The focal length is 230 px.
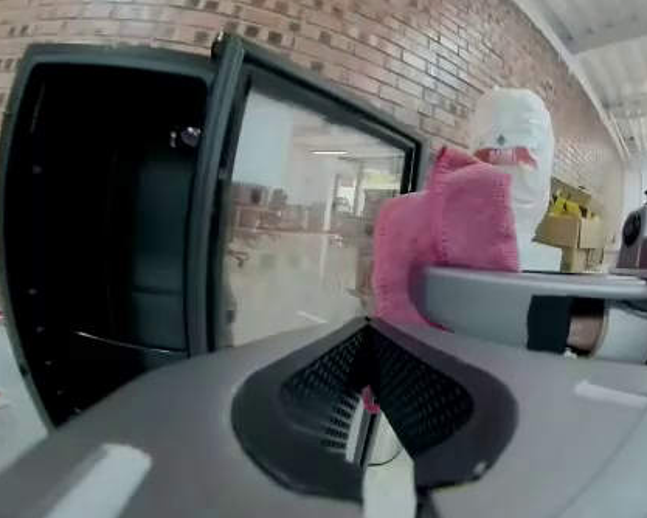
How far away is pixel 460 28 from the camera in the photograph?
624mm

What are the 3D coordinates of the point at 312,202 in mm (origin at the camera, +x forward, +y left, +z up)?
(340, 17, 83)

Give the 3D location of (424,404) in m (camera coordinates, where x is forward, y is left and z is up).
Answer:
(0.076, -0.033, -0.054)

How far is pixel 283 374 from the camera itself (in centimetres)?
7.4

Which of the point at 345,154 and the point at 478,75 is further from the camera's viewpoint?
the point at 478,75

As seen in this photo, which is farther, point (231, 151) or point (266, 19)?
point (266, 19)

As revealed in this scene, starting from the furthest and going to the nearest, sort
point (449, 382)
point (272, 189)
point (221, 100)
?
1. point (272, 189)
2. point (221, 100)
3. point (449, 382)

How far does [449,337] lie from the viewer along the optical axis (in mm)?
86

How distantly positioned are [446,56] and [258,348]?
116.5 centimetres

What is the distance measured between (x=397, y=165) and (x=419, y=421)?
41.5 centimetres

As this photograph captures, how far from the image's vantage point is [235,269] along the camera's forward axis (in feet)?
0.98

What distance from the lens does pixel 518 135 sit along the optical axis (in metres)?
0.44

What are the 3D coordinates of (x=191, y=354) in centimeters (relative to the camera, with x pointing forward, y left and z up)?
(25.6, 14.9, -11.0)

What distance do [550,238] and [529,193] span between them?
2.353 ft

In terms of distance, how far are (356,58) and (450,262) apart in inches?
32.29

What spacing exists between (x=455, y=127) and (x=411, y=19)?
50.2 centimetres

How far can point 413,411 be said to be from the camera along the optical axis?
82mm

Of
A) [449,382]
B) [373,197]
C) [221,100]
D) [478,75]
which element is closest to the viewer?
[449,382]

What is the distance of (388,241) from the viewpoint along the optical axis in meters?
0.12

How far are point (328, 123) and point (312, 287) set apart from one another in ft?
0.84

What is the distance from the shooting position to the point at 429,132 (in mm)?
733

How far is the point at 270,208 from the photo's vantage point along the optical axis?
1.004ft

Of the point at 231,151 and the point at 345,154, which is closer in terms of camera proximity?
the point at 231,151
